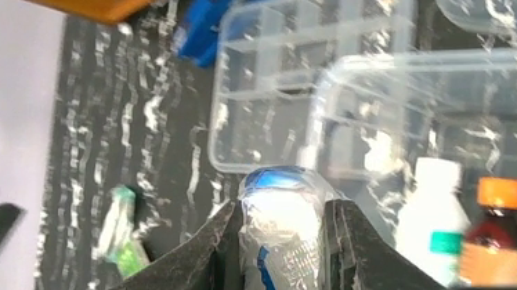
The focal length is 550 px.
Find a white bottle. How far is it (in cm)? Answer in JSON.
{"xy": [431, 227], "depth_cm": 34.0}
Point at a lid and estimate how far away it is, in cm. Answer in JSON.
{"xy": [499, 192], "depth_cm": 32.2}
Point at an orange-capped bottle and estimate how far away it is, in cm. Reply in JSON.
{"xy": [496, 257], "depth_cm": 30.9}
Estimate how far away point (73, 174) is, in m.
0.731
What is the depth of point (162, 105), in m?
0.616
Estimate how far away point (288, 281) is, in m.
0.130
